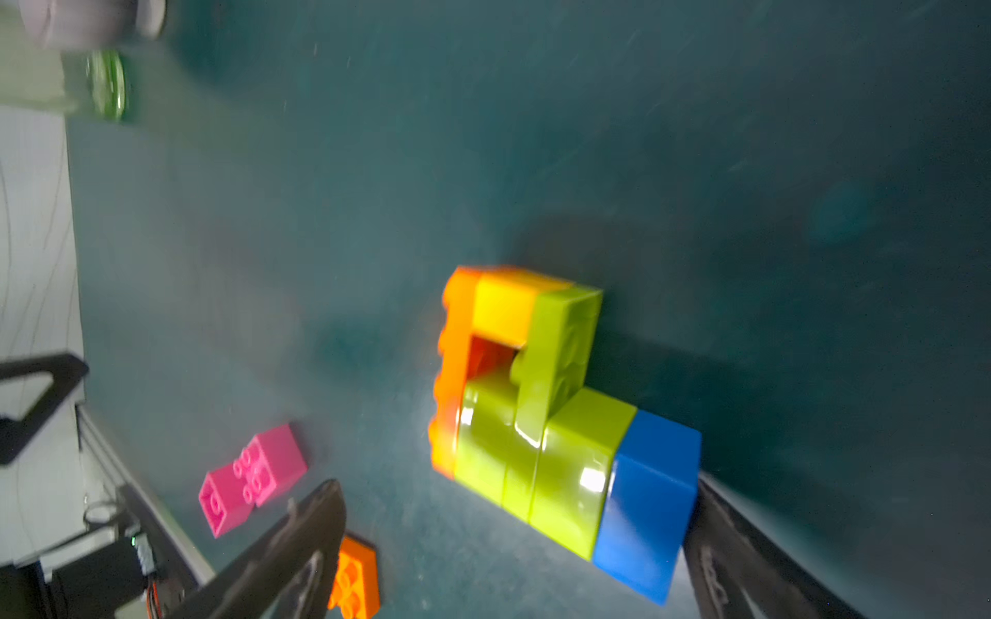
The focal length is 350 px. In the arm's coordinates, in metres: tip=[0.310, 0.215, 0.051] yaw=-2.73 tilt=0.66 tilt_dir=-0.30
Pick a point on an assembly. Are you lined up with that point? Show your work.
Assembly: at (552, 423)
Going straight down, the gripper lands at: (515, 491)
Error right in the image ≈ 0.011 m
Error up in the image ≈ 0.020 m
Image right, in the arm's axes = (cos(yaw), sin(yaw)) = (cos(-2.73), sin(-2.73)) = (-0.916, -0.400)
Image up, in the arm's axes = (-sin(yaw), cos(yaw)) = (0.400, -0.916)
Move = error right × image right + error up × image up = 0.011 × (-0.916, -0.400) + 0.020 × (0.400, -0.916) = (-0.002, -0.023) m
New position = tip + move = (0.310, 0.215) + (-0.002, -0.023) = (0.308, 0.192) m
Distance to move = √((-0.002)² + (-0.023)²) = 0.023 m
Lined up (within 0.02 m)? 0.023 ≥ 0.02, so no
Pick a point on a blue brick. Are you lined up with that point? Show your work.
Blue brick: at (649, 504)
Going straight down, the gripper lands at: (515, 491)
Error right in the image ≈ 0.035 m
Error up in the image ≈ 0.006 m, ignoring height (the point only appears below the landing spot because of the viewpoint)
Image right, in the arm's axes = (cos(yaw), sin(yaw)) = (cos(-2.73), sin(-2.73)) = (-0.916, -0.400)
Image up, in the arm's axes = (-sin(yaw), cos(yaw)) = (0.400, -0.916)
Move = error right × image right + error up × image up = 0.035 × (-0.916, -0.400) + 0.006 × (0.400, -0.916) = (-0.030, -0.019) m
New position = tip + move = (0.310, 0.215) + (-0.030, -0.019) = (0.280, 0.196) m
Distance to move = √((-0.030)² + (-0.019)²) = 0.036 m
Lined up (within 0.02 m)? 0.036 ≥ 0.02, so no
